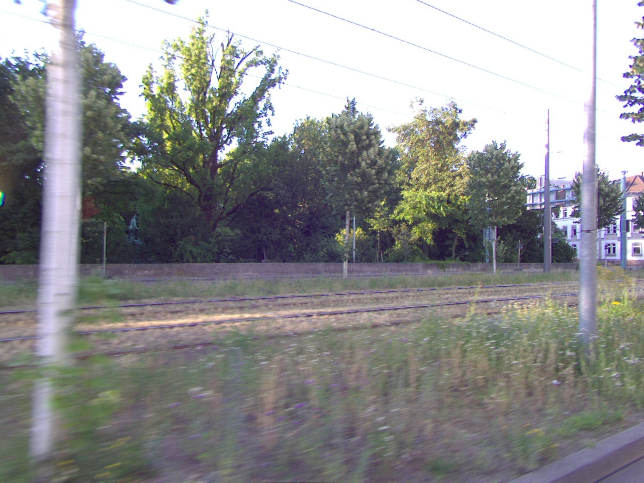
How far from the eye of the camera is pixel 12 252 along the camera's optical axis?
1922cm

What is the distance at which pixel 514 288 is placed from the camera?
1397cm

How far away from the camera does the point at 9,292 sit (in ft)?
28.7

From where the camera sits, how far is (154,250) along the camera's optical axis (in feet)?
79.4

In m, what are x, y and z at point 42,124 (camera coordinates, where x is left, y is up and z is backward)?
(1.55, 0.62, -2.12)

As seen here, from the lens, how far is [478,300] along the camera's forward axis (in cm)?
1044

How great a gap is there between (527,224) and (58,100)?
48.2 meters

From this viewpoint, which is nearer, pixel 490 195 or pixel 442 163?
pixel 490 195

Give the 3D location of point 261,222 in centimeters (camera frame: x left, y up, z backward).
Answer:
(445, 131, -2867)

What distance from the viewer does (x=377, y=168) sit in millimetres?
16493

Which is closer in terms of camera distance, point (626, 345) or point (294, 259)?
point (626, 345)

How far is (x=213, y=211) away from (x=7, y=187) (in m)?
11.6

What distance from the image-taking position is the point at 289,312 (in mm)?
7946

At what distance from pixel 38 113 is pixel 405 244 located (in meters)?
35.7

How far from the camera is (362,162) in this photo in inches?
619

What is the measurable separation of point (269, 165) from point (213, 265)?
7.42m

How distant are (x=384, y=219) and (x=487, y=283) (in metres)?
19.4

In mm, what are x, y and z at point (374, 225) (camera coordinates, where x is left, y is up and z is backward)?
(-4509, 1323, -34987)

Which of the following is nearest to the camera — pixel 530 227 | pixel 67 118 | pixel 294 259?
pixel 67 118

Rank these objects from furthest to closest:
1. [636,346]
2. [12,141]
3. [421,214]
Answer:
[421,214]
[12,141]
[636,346]

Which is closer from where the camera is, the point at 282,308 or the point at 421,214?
the point at 282,308

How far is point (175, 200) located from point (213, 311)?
1927 cm

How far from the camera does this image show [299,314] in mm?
7619
